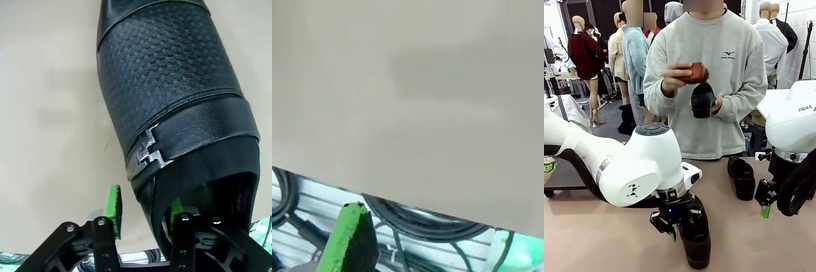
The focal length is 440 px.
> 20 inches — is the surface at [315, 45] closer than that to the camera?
Yep
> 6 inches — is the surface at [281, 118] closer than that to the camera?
Nope
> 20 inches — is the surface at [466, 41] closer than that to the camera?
Yep
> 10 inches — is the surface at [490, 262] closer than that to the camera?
Nope
